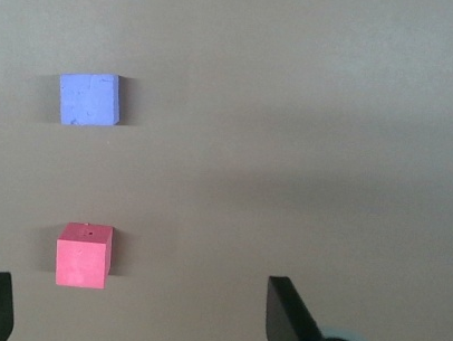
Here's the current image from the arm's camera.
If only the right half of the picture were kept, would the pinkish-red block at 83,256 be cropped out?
yes
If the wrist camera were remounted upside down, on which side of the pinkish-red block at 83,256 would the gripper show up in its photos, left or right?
left
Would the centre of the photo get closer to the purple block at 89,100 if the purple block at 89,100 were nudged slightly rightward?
yes
